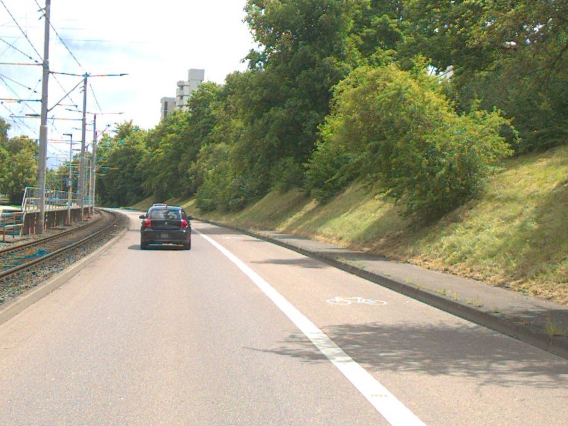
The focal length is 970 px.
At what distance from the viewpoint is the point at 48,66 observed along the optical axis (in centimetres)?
4418

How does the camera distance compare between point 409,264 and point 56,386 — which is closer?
point 56,386

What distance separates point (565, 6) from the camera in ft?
43.7

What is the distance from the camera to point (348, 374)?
911cm

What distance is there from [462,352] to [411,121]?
16751mm

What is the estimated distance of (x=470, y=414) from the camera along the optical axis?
7.42m

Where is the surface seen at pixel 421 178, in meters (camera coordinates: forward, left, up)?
(27.07, -3.78, 0.91)

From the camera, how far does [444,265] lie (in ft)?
71.3

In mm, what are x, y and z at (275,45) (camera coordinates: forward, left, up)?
(56631, 486, 9343)

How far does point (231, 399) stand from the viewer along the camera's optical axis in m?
7.83

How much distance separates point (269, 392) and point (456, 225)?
18.1 m

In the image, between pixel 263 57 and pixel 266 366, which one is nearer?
pixel 266 366

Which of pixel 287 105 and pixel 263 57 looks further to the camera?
pixel 263 57

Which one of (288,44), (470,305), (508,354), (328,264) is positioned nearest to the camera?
(508,354)

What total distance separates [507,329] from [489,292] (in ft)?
12.2

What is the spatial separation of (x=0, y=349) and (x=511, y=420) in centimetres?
538

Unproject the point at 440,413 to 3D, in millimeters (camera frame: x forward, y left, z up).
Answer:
(7526, -1192, -1461)

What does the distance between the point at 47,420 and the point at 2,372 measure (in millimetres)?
1937

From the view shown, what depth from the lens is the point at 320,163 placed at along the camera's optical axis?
4906 centimetres

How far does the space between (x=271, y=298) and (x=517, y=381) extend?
312 inches

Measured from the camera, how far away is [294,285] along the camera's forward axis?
18.9m

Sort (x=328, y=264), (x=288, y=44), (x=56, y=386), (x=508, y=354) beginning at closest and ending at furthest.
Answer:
1. (x=56, y=386)
2. (x=508, y=354)
3. (x=328, y=264)
4. (x=288, y=44)

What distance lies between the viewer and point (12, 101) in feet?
145
